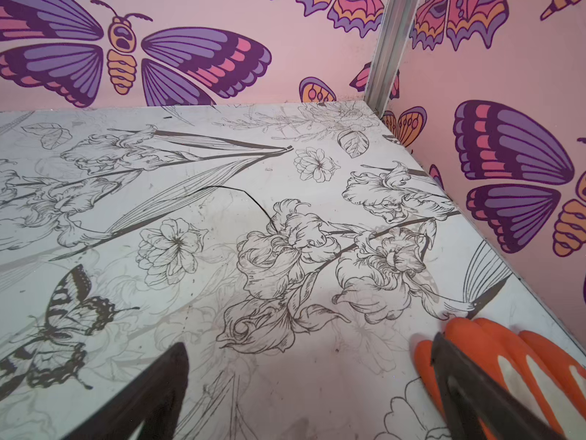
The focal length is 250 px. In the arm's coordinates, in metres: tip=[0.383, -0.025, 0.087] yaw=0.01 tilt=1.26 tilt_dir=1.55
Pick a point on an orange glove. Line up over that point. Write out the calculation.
Orange glove: at (534, 370)
Spot straight below the gripper: (295, 403)
Gap right in the picture: about 0.147 m
Gap up in the picture: about 0.013 m
Picture right, in the arm's axes = (cos(yaw), sin(yaw)) = (cos(0.01), sin(0.01)) = (1.000, 0.010)
Picture up, in the arm's axes = (-sin(yaw), cos(yaw)) = (-0.010, 1.000)
Move = gap right * picture right + gap up * picture up = 0.147 * (1.000, 0.010) + 0.013 * (-0.010, 1.000) = (0.147, 0.014) m
Target = tip + move = (0.383, -0.025) + (0.147, 0.014) = (0.530, -0.011) m
Length of the move = sqrt(0.147^2 + 0.014^2) = 0.148 m
Lined up to begin with (within 0.02 m)? 0.148 >= 0.02, so no
